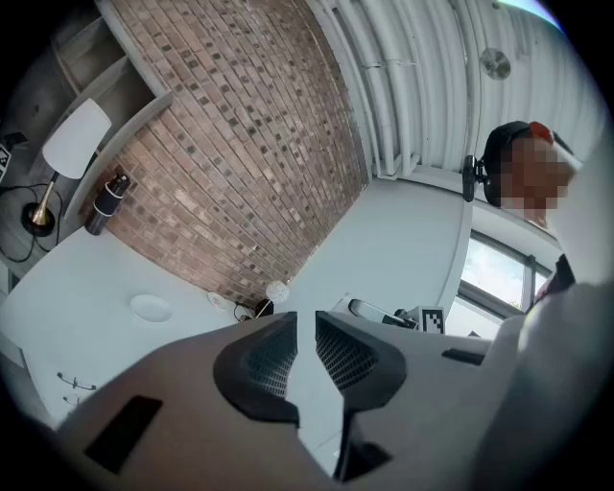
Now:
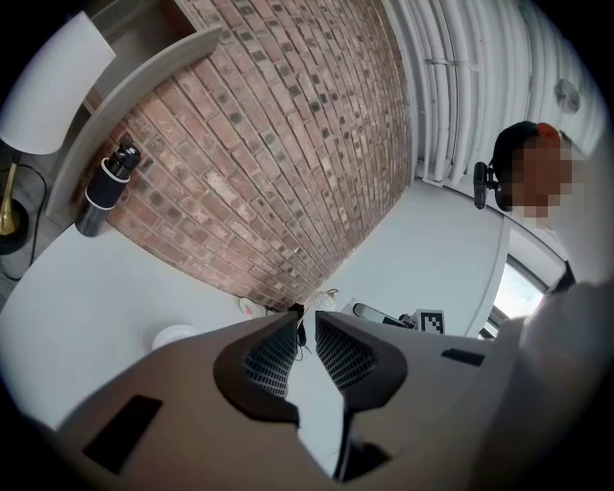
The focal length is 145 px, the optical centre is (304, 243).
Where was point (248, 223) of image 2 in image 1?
[208, 226]
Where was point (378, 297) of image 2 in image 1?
[341, 287]
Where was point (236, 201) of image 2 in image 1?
[197, 209]
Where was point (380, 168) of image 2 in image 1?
[326, 171]
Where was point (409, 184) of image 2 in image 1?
[367, 183]
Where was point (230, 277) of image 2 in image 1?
[199, 272]
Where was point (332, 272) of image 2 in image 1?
[298, 269]
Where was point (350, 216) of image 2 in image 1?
[303, 215]
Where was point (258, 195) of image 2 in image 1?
[213, 203]
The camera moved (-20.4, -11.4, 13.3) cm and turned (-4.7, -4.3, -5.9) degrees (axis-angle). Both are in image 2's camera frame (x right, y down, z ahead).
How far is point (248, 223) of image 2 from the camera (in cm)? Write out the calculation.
Match in image 1: (208, 226)
Lens distortion: too large to triangulate
Depth by eye ≈ 55.2 cm
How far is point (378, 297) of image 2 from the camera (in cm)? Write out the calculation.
Match in image 1: (341, 287)
Lens distortion: too large to triangulate
Depth by eye ≈ 98.1 cm
